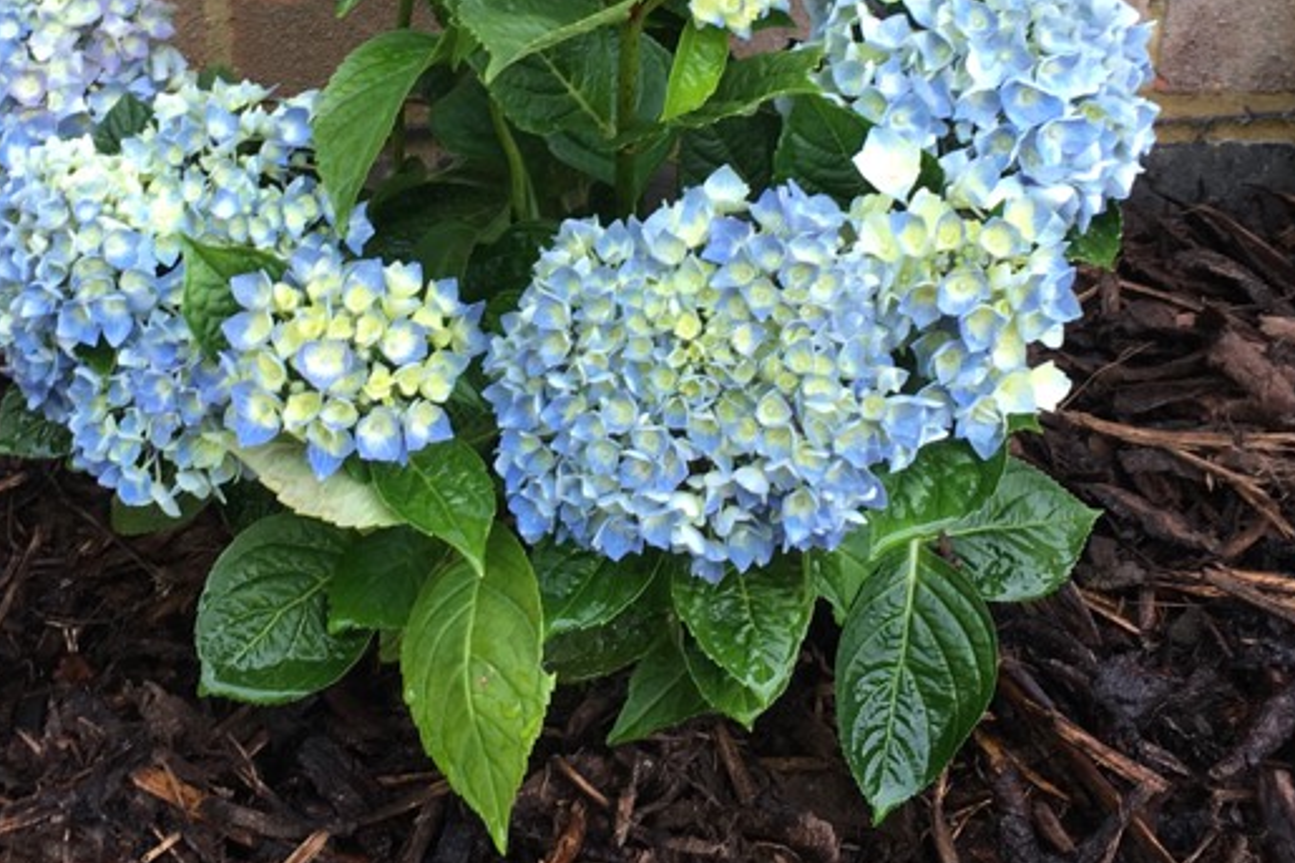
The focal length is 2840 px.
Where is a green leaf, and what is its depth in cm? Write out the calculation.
Position in the image: (479, 675)
Edges: (494, 529), (496, 849)
Apparent size = sqrt((496 - 494)**2 + (849 - 529)**2) = 320 px
Actual size ~ 10.8 cm
Depth = focal length * actual size / apparent size = 2840 * 10.8 / 320 = 95.9 cm
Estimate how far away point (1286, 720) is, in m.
1.10
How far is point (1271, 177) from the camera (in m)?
1.39
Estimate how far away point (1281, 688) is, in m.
1.11
